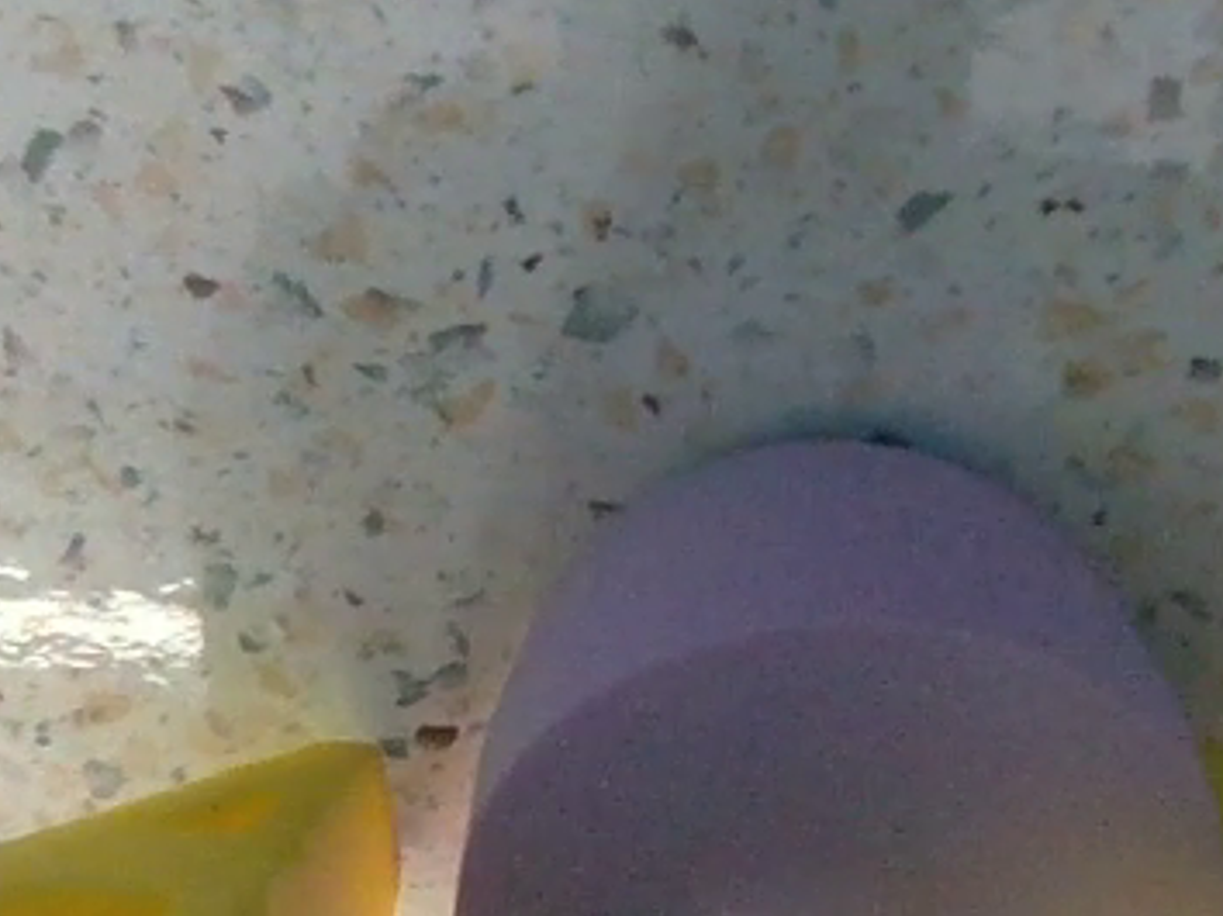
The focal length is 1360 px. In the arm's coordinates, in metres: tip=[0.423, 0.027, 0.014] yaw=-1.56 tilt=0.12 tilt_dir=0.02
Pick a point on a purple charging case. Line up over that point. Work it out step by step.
Purple charging case: pixel (844, 817)
Spot straight below the gripper: (747, 810)
Offset right in the picture ≈ 0.005 m
Offset up in the picture ≈ 0.018 m
Picture right, in the arm's axes = (cos(yaw), sin(yaw)) = (cos(-1.56), sin(-1.56)) = (0.011, -1.000)
Picture up, in the arm's axes = (-sin(yaw), cos(yaw)) = (1.000, 0.011)
Move = offset right · picture right + offset up · picture up = 0.005 · (0.011, -1.000) + 0.018 · (1.000, 0.011) = (0.018, -0.005) m
New position = tip + move = (0.423, 0.027) + (0.018, -0.005) = (0.441, 0.022) m
Length of the move = √(0.018² + (-0.005)²) = 0.019 m
Lined up already (within 0.02 m)? 0.019 < 0.02, so yes
